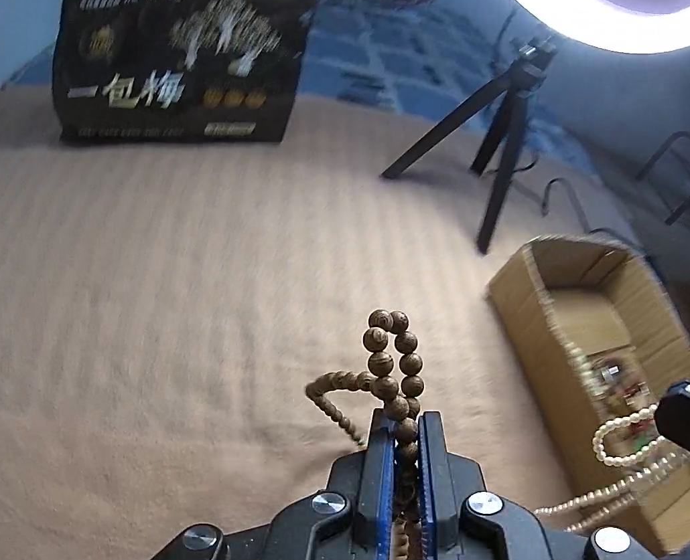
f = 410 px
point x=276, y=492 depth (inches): 8.0
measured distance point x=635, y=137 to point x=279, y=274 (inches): 86.1
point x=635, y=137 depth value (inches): 65.6
